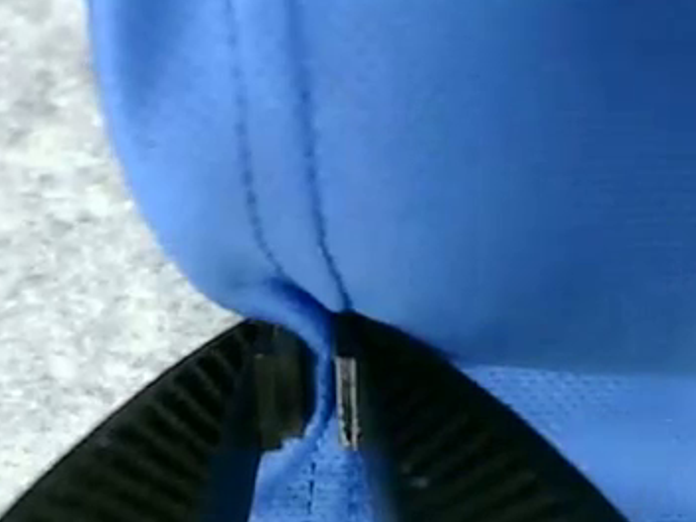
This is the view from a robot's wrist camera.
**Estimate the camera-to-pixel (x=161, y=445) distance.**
~9.9 centimeters

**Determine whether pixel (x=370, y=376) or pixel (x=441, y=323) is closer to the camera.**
pixel (x=370, y=376)

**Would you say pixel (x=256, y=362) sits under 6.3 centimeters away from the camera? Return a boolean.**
false

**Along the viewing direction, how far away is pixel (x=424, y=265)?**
~12.7 centimeters

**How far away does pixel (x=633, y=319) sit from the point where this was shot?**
~13.3 centimeters

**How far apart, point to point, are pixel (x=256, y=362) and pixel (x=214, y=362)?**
~0.5 centimeters

